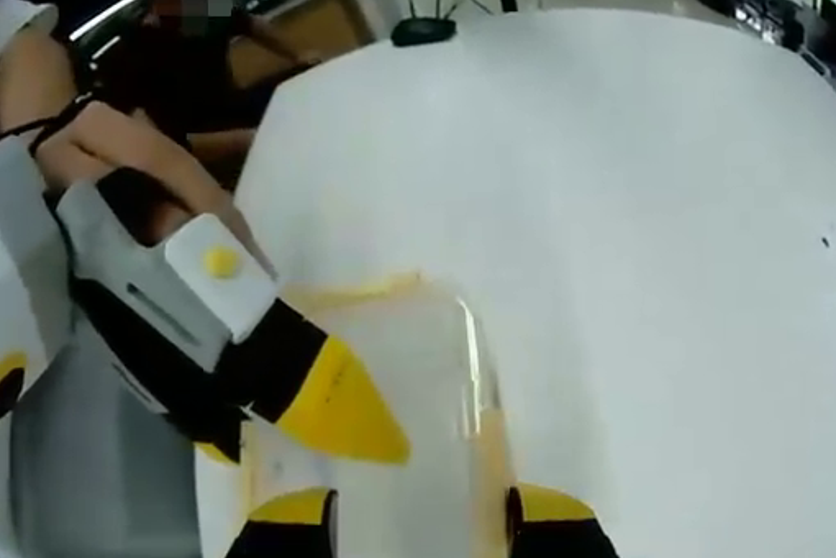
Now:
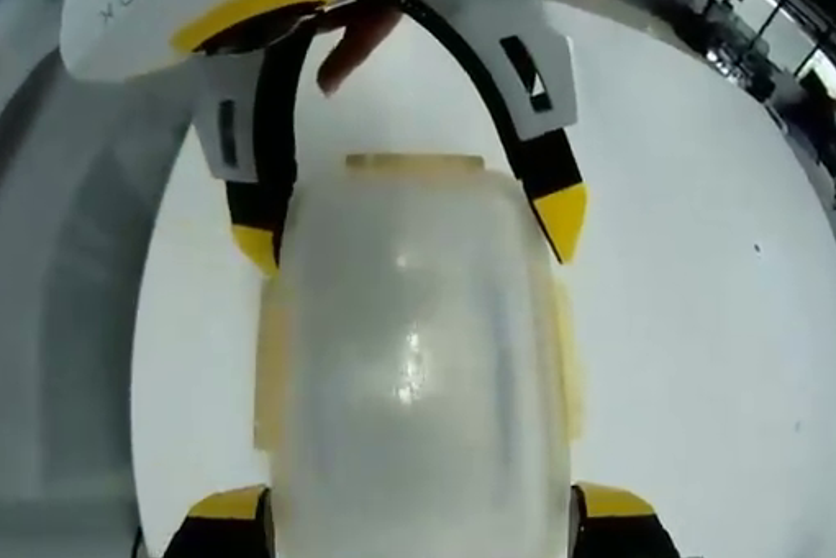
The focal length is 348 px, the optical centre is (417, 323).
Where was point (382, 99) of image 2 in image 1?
[379, 184]
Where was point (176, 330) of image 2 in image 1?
hidden
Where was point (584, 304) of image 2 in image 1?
[595, 380]
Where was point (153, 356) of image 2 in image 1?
hidden
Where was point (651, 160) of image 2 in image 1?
[680, 170]
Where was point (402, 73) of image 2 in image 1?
[397, 148]
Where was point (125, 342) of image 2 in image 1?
hidden
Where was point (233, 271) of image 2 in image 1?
hidden
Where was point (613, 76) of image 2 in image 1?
[626, 77]
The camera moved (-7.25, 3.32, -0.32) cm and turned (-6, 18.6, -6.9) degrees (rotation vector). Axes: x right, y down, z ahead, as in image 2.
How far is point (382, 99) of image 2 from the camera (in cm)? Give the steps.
Same point in image 1: (379, 184)
Lens distortion: too large to triangulate
Depth by eye ≈ 24.6 cm
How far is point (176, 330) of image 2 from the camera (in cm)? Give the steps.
Same point in image 1: hidden, so can't triangulate
Depth by eye ≈ 18.5 cm
